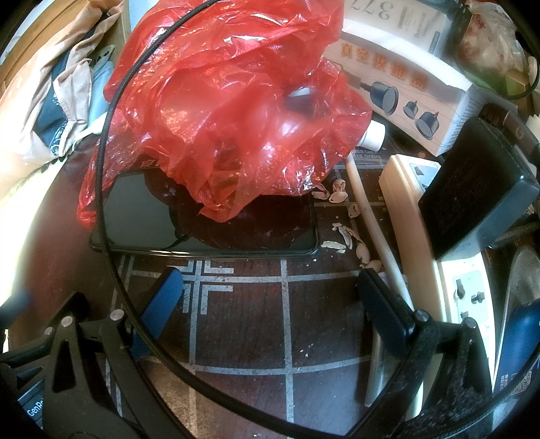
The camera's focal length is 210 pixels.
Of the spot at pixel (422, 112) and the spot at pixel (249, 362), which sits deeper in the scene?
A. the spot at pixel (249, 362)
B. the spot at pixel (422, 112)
B.
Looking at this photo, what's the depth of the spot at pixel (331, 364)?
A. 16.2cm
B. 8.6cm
B.
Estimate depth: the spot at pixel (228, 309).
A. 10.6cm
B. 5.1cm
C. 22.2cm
A.
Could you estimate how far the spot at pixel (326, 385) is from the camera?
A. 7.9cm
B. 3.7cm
A.
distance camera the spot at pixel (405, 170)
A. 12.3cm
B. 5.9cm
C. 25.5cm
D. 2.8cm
A.
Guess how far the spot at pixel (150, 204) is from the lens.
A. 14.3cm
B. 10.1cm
A.
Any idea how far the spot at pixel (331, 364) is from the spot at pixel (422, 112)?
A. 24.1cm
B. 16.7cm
A.
